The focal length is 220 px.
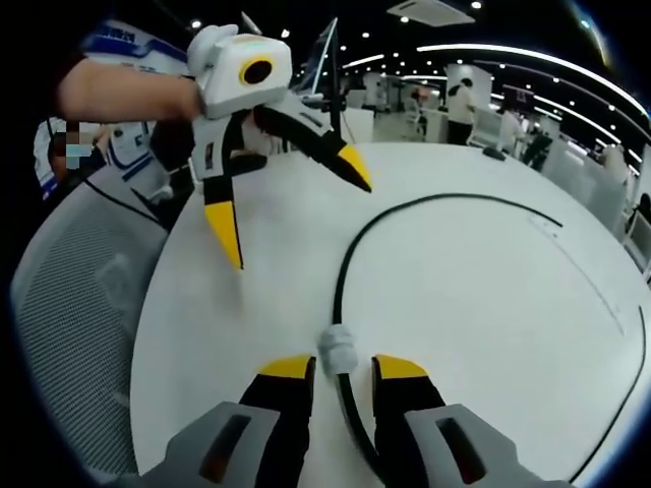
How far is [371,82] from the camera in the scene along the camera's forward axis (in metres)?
4.377

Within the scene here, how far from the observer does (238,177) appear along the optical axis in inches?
16.30

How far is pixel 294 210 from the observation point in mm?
287

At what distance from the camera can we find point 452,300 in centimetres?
16.7

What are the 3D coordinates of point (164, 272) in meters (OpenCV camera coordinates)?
(-0.205, 0.025, 0.201)

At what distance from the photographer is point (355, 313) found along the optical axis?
0.539 ft

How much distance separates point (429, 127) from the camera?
357.2 cm

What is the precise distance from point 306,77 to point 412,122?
489.4 centimetres

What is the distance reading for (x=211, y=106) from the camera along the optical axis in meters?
0.118

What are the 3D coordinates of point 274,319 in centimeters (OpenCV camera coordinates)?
(-4.7, 5.3, 16.1)

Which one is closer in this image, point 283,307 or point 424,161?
point 283,307

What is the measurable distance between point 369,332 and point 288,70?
0.722 ft

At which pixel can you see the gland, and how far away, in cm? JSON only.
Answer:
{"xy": [336, 351], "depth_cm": 12.7}

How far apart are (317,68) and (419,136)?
4.556 metres

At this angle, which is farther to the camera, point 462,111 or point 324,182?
point 462,111

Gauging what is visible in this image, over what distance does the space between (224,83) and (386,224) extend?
0.742 feet

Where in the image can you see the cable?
(351, 412)

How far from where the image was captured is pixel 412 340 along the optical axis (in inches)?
5.63

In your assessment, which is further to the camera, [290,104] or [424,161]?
[424,161]
